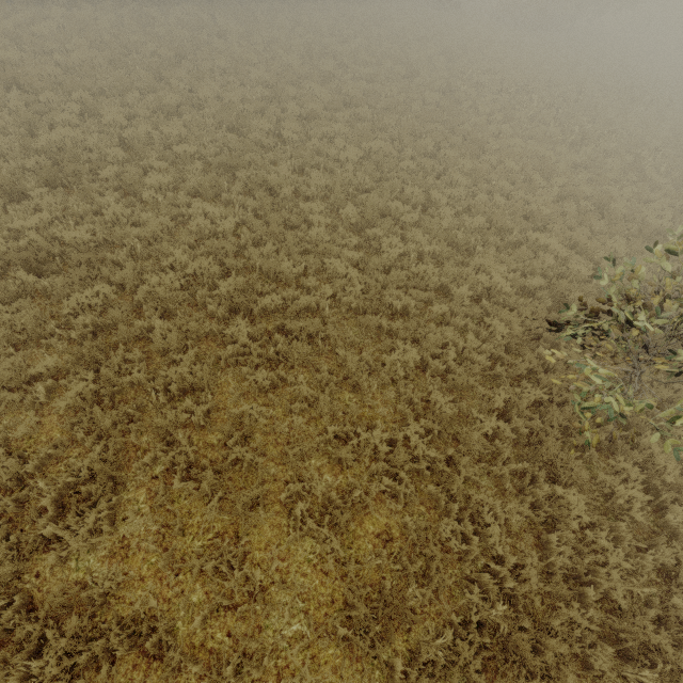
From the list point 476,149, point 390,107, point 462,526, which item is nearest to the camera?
point 462,526

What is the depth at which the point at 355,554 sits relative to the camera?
488 cm

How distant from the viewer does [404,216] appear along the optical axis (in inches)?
378

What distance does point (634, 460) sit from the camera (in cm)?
616

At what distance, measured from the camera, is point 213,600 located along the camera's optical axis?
4.05 metres

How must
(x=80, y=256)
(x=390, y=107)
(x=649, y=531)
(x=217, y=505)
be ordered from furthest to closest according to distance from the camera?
1. (x=390, y=107)
2. (x=80, y=256)
3. (x=649, y=531)
4. (x=217, y=505)

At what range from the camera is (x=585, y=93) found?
20688mm

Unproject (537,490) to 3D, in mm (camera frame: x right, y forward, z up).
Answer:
(3152, 5496, -2396)

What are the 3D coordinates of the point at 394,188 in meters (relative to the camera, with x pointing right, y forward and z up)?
(1.64, 10.60, 4.75)

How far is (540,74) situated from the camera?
22.5m

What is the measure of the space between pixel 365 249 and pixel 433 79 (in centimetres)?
1539

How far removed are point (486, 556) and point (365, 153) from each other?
12.2 m

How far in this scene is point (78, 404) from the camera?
5246 millimetres

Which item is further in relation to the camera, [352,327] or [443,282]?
[443,282]

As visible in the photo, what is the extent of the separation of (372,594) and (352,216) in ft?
27.6

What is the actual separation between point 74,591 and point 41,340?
13.7ft

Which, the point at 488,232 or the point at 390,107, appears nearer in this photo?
the point at 488,232

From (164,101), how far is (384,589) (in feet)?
49.6

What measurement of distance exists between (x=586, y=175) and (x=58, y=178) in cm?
1779

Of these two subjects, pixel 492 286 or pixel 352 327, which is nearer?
pixel 352 327

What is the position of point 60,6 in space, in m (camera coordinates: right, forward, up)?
(-13.32, 16.17, 15.84)

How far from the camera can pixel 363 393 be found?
626cm

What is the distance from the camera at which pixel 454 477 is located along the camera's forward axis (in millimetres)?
5238
